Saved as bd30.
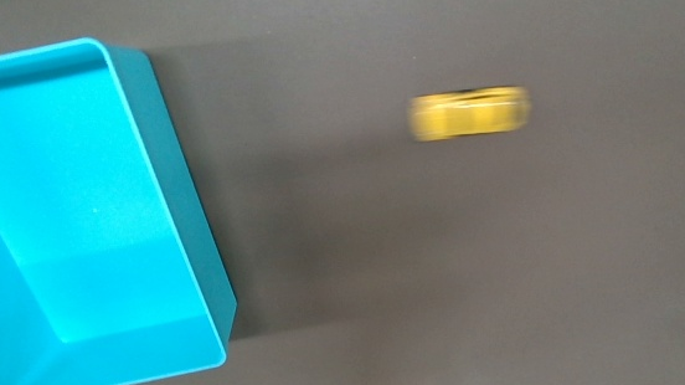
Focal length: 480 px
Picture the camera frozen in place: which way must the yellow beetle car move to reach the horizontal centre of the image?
left
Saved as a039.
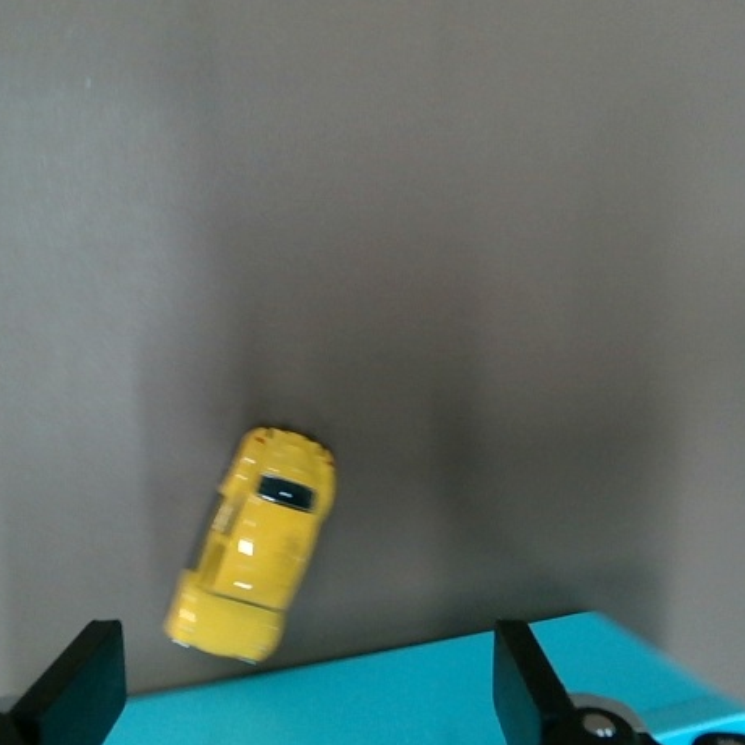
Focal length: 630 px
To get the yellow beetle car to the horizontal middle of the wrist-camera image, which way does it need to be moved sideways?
right
